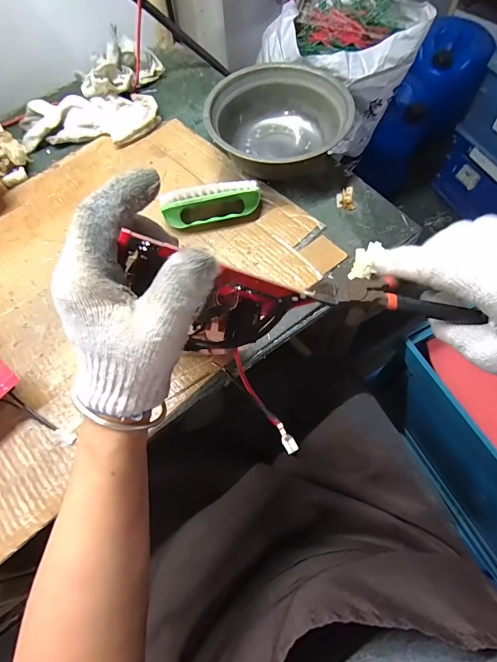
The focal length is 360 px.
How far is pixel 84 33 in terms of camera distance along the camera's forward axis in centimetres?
63.2

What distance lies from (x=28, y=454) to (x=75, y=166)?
1.328 ft

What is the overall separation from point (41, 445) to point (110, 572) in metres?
0.188

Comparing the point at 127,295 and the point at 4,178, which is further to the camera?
the point at 4,178

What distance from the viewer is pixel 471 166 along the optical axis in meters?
1.283

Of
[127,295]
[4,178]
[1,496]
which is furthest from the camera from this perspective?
[4,178]

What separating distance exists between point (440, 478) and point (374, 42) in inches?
35.44

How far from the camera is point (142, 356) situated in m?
0.203

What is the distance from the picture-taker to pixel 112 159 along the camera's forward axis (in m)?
0.536

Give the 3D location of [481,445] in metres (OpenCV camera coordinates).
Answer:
(0.335, 0.164, 0.523)

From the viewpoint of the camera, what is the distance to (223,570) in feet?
1.302

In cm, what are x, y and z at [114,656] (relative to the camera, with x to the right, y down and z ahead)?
(-8.3, 20.3, 22.7)

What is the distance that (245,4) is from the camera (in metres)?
1.091

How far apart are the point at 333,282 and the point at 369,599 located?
1.011 ft

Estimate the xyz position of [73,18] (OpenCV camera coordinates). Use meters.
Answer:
(-0.295, -0.527, 0.613)

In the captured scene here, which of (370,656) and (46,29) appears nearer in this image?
(370,656)

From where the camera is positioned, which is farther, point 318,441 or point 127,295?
point 318,441

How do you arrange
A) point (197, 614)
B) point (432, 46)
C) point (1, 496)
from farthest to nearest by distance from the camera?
point (432, 46), point (197, 614), point (1, 496)

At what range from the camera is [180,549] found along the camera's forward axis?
17.32 inches

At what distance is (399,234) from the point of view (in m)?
0.459

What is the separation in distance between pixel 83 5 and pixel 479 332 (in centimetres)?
79.0

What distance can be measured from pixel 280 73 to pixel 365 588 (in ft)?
1.929

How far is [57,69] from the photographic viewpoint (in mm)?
640
